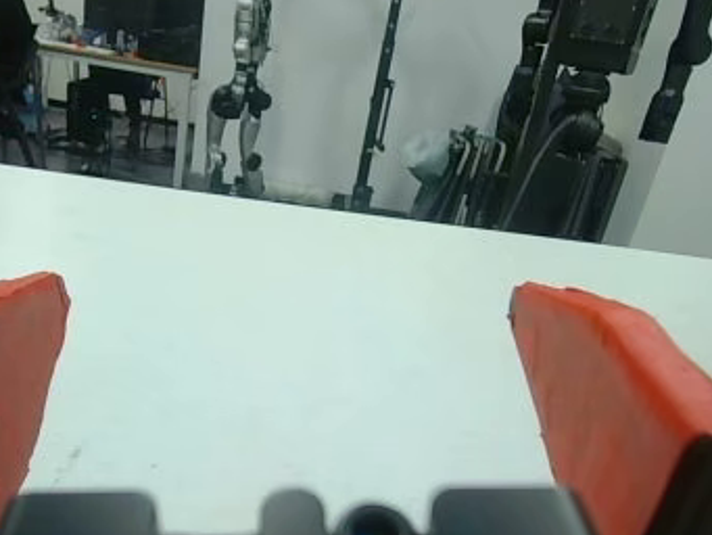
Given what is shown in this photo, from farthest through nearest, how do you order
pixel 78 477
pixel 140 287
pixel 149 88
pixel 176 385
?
pixel 149 88, pixel 140 287, pixel 176 385, pixel 78 477

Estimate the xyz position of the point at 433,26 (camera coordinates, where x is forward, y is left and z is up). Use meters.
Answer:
(2.770, -0.306, 0.973)

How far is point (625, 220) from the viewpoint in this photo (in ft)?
8.581

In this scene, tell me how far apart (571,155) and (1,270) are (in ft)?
5.294

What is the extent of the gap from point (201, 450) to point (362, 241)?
16.84 inches

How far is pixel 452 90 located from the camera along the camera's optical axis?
282.5 centimetres

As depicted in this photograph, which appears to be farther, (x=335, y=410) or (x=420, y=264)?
(x=420, y=264)

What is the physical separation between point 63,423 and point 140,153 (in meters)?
3.403

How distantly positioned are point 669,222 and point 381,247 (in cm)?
231.0

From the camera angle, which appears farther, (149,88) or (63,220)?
(149,88)

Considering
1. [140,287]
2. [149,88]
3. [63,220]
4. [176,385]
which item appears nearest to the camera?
[176,385]

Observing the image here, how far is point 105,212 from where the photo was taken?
0.593 meters

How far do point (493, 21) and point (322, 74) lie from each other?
28.45 inches

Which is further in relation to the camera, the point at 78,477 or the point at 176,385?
the point at 176,385

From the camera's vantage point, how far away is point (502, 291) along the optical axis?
1.852 feet

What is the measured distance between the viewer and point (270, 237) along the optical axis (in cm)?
60.6

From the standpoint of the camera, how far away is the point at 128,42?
322.5 centimetres

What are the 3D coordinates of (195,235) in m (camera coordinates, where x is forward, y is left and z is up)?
(0.569, 0.146, 0.030)

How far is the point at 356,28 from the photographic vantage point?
2.664 metres

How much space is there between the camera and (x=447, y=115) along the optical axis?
111.81 inches

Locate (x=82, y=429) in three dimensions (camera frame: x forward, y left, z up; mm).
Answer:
(248, 114, -67)

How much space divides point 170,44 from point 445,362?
125.77 inches

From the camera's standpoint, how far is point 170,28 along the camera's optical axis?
10.524 ft
